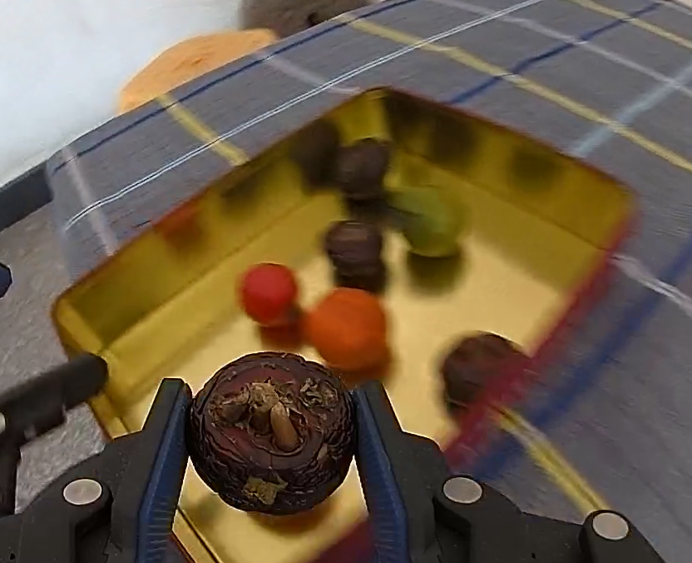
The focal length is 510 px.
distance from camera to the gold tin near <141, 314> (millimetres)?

263 mm

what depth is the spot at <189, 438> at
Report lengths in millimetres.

105 mm

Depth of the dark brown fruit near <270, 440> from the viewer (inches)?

4 in

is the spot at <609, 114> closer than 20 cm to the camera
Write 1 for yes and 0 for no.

0

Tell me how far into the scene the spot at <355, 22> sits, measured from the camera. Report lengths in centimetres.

50 cm

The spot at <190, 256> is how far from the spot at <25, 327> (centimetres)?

117 cm

